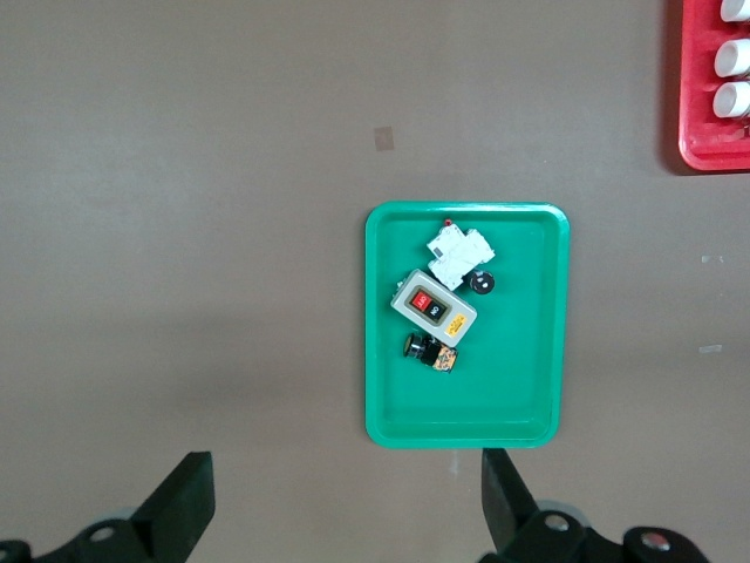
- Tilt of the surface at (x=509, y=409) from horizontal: 1 degree
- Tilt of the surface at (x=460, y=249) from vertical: 88 degrees
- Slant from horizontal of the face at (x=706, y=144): 6 degrees
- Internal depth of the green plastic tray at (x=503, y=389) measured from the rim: 0.9 in
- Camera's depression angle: 83 degrees
